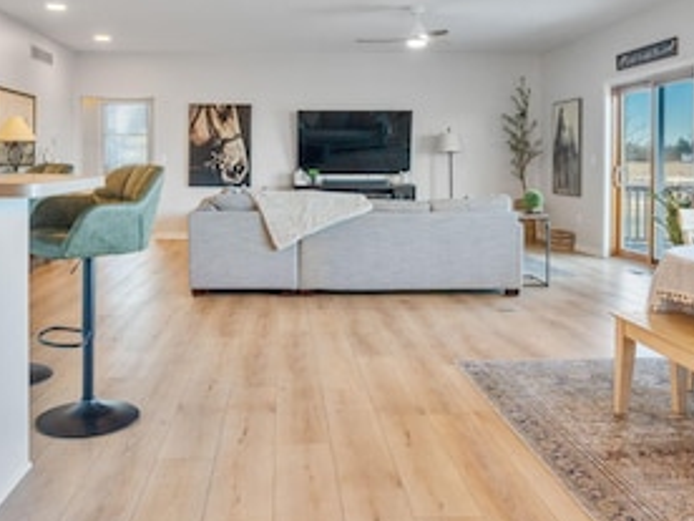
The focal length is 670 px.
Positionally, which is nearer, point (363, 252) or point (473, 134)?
point (363, 252)

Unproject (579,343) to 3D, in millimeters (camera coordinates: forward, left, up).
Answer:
(4104, -1338, -448)

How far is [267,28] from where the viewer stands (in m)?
7.10

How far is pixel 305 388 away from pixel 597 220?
5.50 metres

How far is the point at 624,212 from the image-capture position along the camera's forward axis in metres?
7.57

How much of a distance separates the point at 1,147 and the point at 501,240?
4.59 meters

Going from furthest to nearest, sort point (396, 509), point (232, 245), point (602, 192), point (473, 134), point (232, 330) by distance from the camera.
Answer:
point (473, 134), point (602, 192), point (232, 245), point (232, 330), point (396, 509)

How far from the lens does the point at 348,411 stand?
298 centimetres

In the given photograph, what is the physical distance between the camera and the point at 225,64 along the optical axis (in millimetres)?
8640

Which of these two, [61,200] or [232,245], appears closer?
[61,200]

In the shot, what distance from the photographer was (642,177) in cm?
716

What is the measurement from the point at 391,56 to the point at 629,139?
10.5ft

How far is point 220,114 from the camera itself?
8.71 metres

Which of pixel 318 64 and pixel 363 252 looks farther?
pixel 318 64

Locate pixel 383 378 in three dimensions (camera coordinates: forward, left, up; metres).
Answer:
(3.41, -0.16, -0.55)

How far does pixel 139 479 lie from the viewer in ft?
7.68

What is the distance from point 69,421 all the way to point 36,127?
5341 mm

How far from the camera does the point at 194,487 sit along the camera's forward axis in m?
2.30

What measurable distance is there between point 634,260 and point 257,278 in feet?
14.1

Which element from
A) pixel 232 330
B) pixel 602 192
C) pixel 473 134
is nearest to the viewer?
pixel 232 330

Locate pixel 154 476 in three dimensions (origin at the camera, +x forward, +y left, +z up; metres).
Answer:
(2.36, 0.66, -0.71)

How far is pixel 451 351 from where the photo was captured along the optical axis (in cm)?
391

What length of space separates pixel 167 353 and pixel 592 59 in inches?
240
